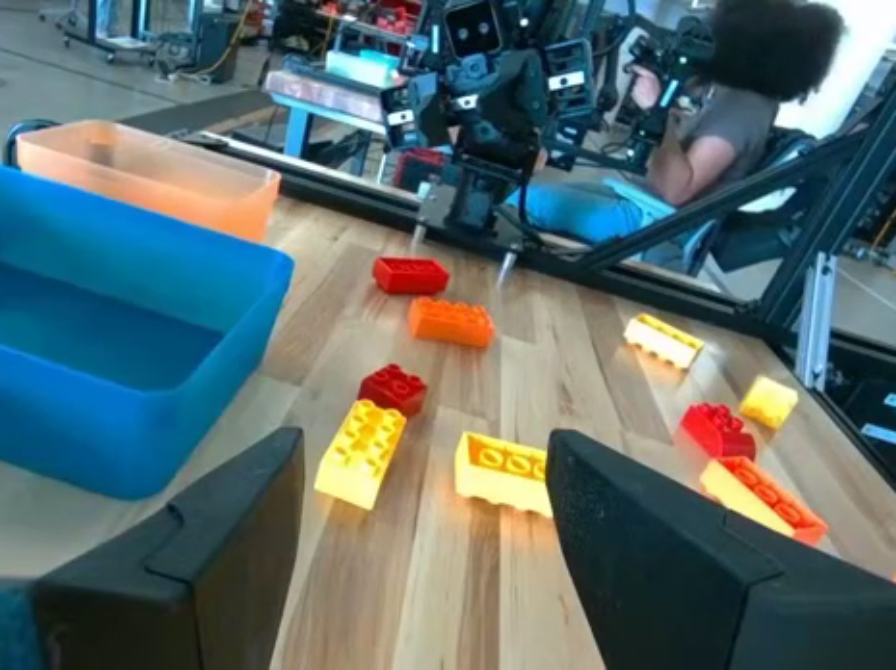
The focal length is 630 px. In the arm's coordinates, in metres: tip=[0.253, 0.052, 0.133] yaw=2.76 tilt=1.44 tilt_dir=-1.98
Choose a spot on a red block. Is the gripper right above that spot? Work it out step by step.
Red block: at (395, 387)
Spot straight below the gripper: below the image
Offset right in the image ≈ 0.028 m
Offset up in the image ≈ 0.244 m
Image right, in the arm's axes = (cos(yaw), sin(yaw)) = (cos(2.76), sin(2.76)) = (-0.928, 0.372)
Image up, in the arm's axes = (-sin(yaw), cos(yaw)) = (-0.372, -0.928)
Move = offset right × image right + offset up × image up = 0.028 × (-0.928, 0.372) + 0.244 × (-0.372, -0.928) = (-0.117, -0.216) m
New position = tip + move = (0.253, 0.052) + (-0.117, -0.216) = (0.136, -0.164) m
Distance to move = √((-0.117)² + (-0.216)²) = 0.246 m
Lined up (within 0.02 m)? 0.246 ≥ 0.02, so no
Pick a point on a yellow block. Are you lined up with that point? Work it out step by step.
Yellow block: at (357, 459)
Spot straight below the gripper: below the image
Offset right in the image ≈ 0.008 m
Offset up in the image ≈ 0.168 m
Image right, in the arm's axes = (cos(yaw), sin(yaw)) = (cos(2.76), sin(2.76)) = (-0.928, 0.372)
Image up, in the arm's axes = (-sin(yaw), cos(yaw)) = (-0.372, -0.928)
Move = offset right × image right + offset up × image up = 0.008 × (-0.928, 0.372) + 0.168 × (-0.372, -0.928) = (-0.070, -0.153) m
New position = tip + move = (0.253, 0.052) + (-0.070, -0.153) = (0.183, -0.101) m
Distance to move = √((-0.070)² + (-0.153)²) = 0.168 m
Lined up (within 0.02 m)? 0.168 ≥ 0.02, so no
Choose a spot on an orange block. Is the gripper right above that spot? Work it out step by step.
Orange block: at (446, 320)
Spot straight below the gripper: below the image
Offset right in the image ≈ 0.071 m
Offset up in the image ≈ 0.363 m
Image right, in the arm's axes = (cos(yaw), sin(yaw)) = (cos(2.76), sin(2.76)) = (-0.928, 0.372)
Image up, in the arm's axes = (-sin(yaw), cos(yaw)) = (-0.372, -0.928)
Move = offset right × image right + offset up × image up = 0.071 × (-0.928, 0.372) + 0.363 × (-0.372, -0.928) = (-0.201, -0.310) m
New position = tip + move = (0.253, 0.052) + (-0.201, -0.310) = (0.052, -0.258) m
Distance to move = √((-0.201)² + (-0.310)²) = 0.369 m
Lined up (within 0.02 m)? 0.369 ≥ 0.02, so no
